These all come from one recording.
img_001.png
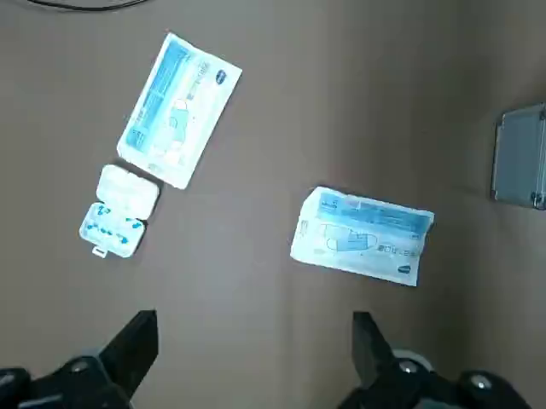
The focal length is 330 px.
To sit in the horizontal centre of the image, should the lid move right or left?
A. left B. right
B
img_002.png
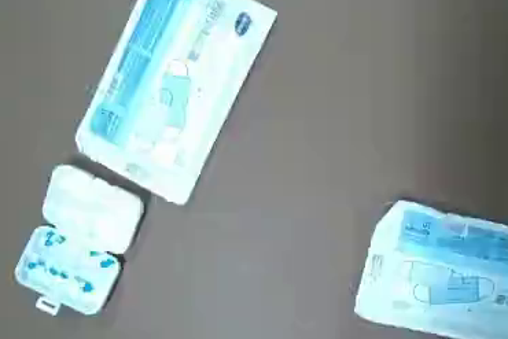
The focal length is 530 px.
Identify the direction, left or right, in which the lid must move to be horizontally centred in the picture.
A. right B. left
A
